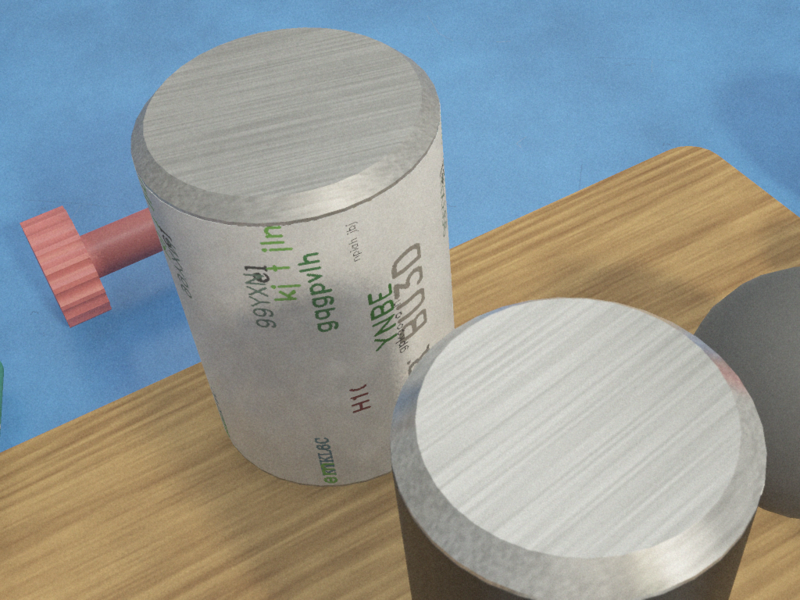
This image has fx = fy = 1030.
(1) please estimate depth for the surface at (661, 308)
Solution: 336mm
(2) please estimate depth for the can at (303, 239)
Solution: 224mm
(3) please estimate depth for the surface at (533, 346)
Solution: 154mm
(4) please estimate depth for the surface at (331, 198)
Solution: 221mm
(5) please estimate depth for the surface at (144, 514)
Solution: 298mm
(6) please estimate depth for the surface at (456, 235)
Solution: 368mm
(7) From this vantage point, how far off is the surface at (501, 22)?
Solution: 461mm
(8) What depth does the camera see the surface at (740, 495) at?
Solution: 136mm
